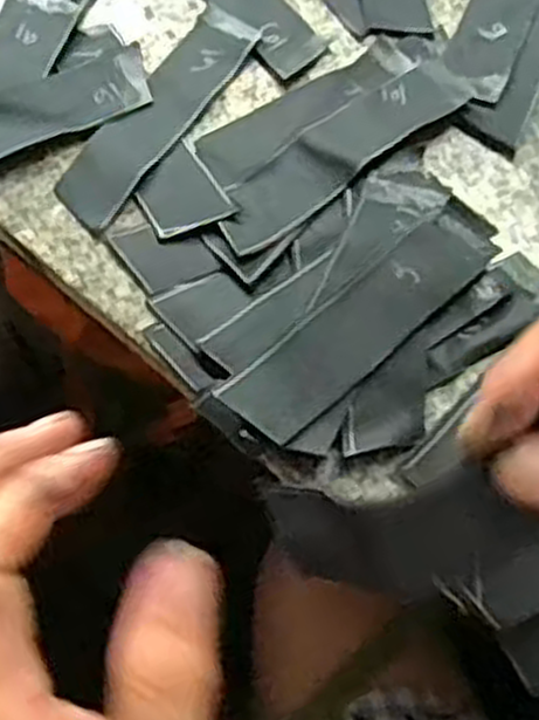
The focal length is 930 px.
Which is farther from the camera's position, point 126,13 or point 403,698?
point 403,698

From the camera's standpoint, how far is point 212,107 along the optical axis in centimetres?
38.4

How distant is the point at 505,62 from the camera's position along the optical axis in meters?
0.392

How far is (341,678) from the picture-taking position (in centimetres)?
53.9

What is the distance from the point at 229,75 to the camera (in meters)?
0.388

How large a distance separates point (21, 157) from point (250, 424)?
5.90 inches

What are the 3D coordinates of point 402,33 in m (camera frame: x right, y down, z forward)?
(0.057, -0.142, 0.397)

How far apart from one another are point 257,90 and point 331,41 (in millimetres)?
40

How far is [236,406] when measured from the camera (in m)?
0.326

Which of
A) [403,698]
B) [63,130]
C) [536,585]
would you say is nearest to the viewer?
[536,585]

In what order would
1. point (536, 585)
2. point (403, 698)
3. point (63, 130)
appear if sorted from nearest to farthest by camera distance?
point (536, 585)
point (63, 130)
point (403, 698)

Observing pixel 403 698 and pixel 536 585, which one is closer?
pixel 536 585

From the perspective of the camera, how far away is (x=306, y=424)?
0.331m

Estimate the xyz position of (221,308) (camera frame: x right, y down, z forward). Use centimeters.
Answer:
(-1.9, -2.0, 35.0)

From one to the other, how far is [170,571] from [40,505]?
3.3cm

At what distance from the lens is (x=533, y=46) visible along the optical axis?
39.6 centimetres

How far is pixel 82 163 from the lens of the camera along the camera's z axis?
372 mm

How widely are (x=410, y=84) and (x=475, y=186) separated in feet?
0.168

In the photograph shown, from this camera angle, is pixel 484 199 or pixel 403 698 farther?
pixel 403 698

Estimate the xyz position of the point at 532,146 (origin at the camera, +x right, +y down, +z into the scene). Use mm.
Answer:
(106, -88, 384)

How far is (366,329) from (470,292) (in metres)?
0.045

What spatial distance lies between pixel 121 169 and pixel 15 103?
0.179 ft

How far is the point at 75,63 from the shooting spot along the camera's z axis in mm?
382
